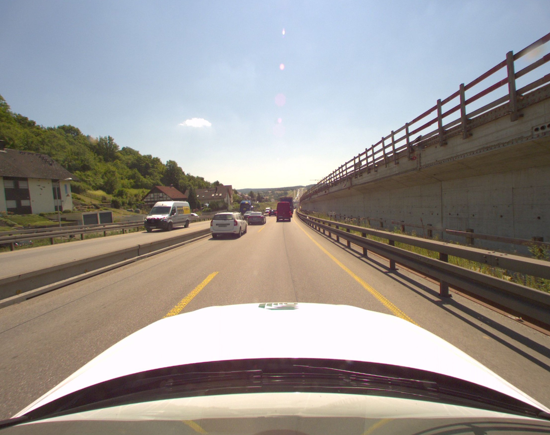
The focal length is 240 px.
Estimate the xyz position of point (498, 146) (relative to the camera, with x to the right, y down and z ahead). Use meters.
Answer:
(6.37, -1.98, 6.83)

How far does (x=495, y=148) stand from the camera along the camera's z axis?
6890 mm

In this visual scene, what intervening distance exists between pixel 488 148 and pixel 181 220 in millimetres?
21874

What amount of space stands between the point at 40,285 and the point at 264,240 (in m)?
8.94

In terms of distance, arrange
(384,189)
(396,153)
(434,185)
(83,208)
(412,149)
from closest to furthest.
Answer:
(412,149) → (434,185) → (396,153) → (384,189) → (83,208)

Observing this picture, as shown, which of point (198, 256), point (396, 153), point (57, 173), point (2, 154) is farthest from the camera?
point (57, 173)

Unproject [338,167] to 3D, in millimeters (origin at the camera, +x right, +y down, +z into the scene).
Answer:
(6230, -4788, 23489)

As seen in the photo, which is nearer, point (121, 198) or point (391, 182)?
point (391, 182)

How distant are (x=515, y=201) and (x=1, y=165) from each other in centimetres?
5410

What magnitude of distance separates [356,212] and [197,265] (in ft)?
62.1

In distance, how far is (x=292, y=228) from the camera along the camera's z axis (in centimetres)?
2147

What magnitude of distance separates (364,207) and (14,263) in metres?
20.9

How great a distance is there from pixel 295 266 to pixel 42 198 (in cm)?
4939

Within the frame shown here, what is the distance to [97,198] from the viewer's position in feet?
199

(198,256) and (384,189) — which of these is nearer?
(198,256)

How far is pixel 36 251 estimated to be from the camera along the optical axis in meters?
11.1

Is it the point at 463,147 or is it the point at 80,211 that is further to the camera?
the point at 80,211

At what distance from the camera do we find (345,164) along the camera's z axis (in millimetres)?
21235

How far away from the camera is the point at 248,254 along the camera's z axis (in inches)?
348

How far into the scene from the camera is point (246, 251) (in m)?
9.42

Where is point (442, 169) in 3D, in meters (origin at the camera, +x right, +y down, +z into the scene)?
(6.71, -1.89, 9.63)

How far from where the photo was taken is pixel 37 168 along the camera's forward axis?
3918 cm

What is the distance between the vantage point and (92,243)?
43.8ft
